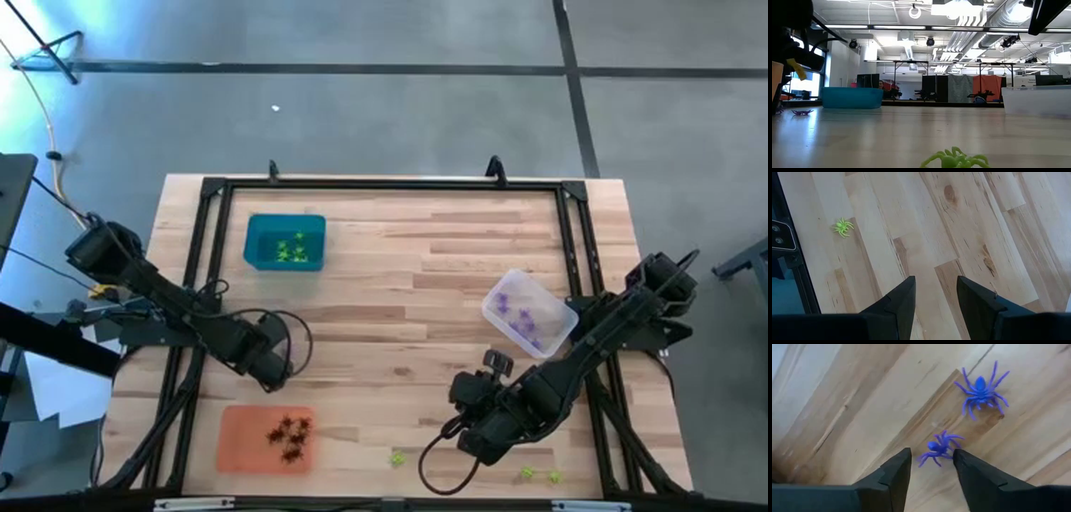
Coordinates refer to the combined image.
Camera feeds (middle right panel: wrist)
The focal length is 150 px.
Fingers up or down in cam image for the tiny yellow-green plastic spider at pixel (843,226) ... Up.
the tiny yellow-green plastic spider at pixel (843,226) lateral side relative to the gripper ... Left.
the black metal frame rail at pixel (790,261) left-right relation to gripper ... Left.
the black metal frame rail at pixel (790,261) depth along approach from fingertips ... 0.116 m.
